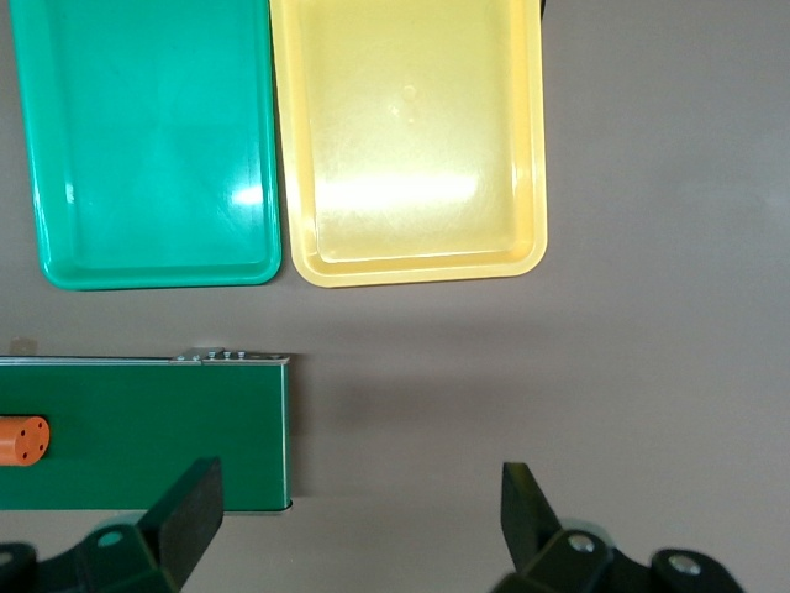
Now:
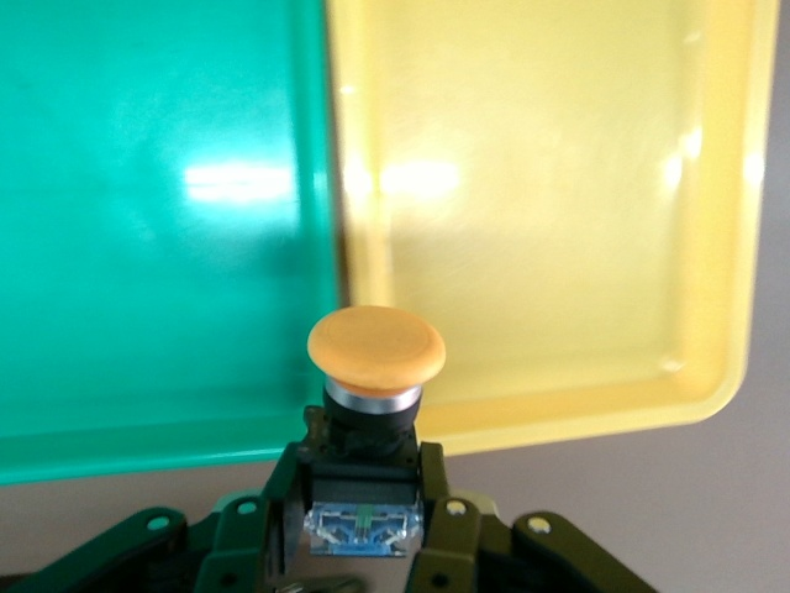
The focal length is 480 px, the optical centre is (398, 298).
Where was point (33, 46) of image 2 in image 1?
[123, 51]
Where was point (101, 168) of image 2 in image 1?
[153, 115]
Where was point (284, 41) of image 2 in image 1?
[252, 42]
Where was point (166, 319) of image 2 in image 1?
[184, 201]
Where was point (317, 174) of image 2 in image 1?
[268, 115]
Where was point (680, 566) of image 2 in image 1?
[527, 393]
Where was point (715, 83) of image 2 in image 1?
[517, 54]
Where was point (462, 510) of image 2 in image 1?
on the gripper
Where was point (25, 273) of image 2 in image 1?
[111, 174]
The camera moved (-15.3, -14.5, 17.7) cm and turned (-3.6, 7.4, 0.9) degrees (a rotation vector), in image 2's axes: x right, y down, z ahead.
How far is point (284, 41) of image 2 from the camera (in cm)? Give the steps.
Same point in image 1: (252, 42)
Lens distortion: small
With the camera's turn undone = (252, 42) rotated by (3.6, -7.4, -0.9) degrees = (169, -10)
Disparity in x = 169 − 284 = -115 px
Pixels from centre = 169 − 398 = -229 px
Depth = (focal length × move right − pixels from centre × move ahead) ÷ disparity = (480 × (-15.3) − (-229) × 17.7) ÷ (-115) = (-7344 − (-4053.3)) ÷ (-115) = -3290.7 ÷ (-115) = 28.6 cm
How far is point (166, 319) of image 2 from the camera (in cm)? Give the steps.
Same point in image 1: (184, 201)
Lens distortion: small
With the camera's turn undone = (184, 201) rotated by (3.6, -7.4, -0.9) degrees = (99, 165)
Disparity in y = 165 − 319 = -154 px
Pixels from centre = 165 − 298 = -133 px
Depth = (focal length × move down − pixels from centre × move ahead) ÷ disparity = (480 × (-14.5) − (-133) × 17.7) ÷ (-154) = (-6960 − (-2354.1)) ÷ (-154) = -4605.9 ÷ (-154) = 29.9 cm
